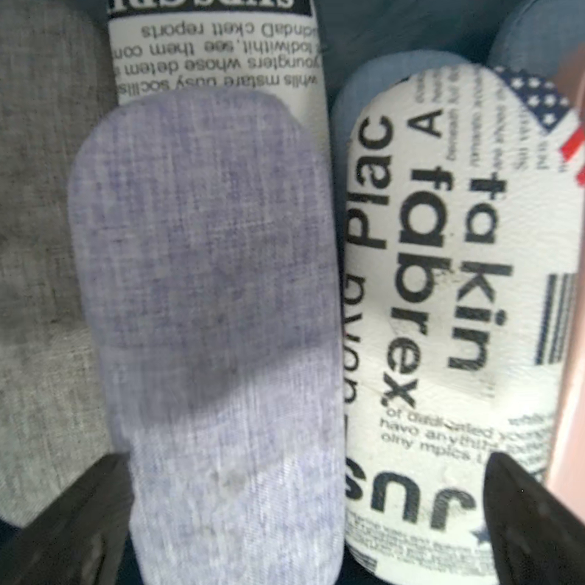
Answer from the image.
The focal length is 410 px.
> If you covered the half of the photo that does show the part of the light blue case located at (573, 24), which half would stay visible, right or left?
Left
> To push the flag newspaper case located at (453, 277) aside, should the gripper travel along the left or right part of the frame?
Right
